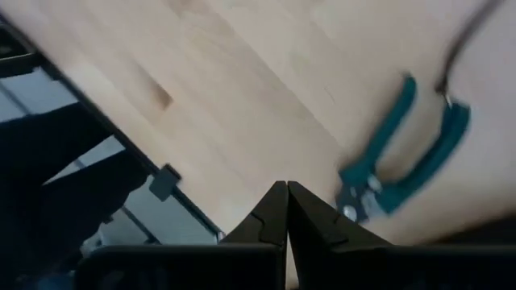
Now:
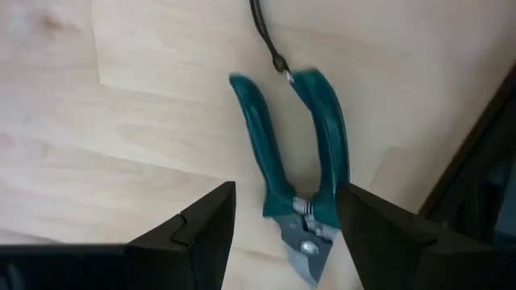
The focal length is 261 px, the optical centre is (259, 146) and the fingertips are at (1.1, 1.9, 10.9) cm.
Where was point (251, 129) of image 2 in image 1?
[386, 117]
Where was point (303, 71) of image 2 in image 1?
[462, 104]
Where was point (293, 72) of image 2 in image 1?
[452, 100]
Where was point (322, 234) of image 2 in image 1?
[368, 210]
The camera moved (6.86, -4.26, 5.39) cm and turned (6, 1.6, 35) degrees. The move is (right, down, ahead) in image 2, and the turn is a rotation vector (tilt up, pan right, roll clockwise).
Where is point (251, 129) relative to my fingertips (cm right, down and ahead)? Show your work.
Same point in image 1: (386, 117)
Lens distortion: small
With the camera's turn undone = (386, 117) rotated by (-6, -1.6, -35) degrees = (345, 80)
Parallax in x = 345 - 251 = 94 px
Pixels from centre = 345 - 259 = 86 px
Depth = (focal length * move right - pixels from centre * move ahead) / parallax = (261 * 6.86 - 86 * 5.39) / 94 = (1790.46 - 463.54) / 94 = 1326.92 / 94 = 14.1 cm
Right of the camera = (x - centre x) * depth / focal length = (251 - 259) * 14.1 / 261 = -0.4 cm
Down from the camera = (y - centre y) * depth / focal length = (129 - 146) * 14.1 / 261 = -0.9 cm
Offset = (right, down, depth) - fingertips = (-0.4, -0.9, 14.1) - (1.1, 1.9, 10.9) = (-1.5, -2.8, 3.2) cm
Between the fingers? no
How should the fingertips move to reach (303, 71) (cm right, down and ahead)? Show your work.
Same point in image 1: (462, 104)
Lens distortion: small
With the camera's turn undone = (462, 104) rotated by (-6, -1.6, -35) degrees = (395, 30)
Parallax in x = 395 - 303 = 92 px
Pixels from centre = 395 - 259 = 136 px
Depth = (focal length * move right - pixels from centre * move ahead) / parallax = (261 * 6.86 - 136 * 5.39) / 92 = (1790.46 - 733.04) / 92 = 1057.42 / 92 = 11.5 cm
Right of the camera = (x - centre x) * depth / focal length = (303 - 259) * 11.5 / 261 = 1.9 cm
Down from the camera = (y - centre y) * depth / focal length = (71 - 146) * 11.5 / 261 = -3.3 cm
Offset = (right, down, depth) - fingertips = (1.9, -3.3, 11.5) - (1.1, 1.9, 10.9) = (0.8, -5.2, 0.6) cm
Between the fingers? no
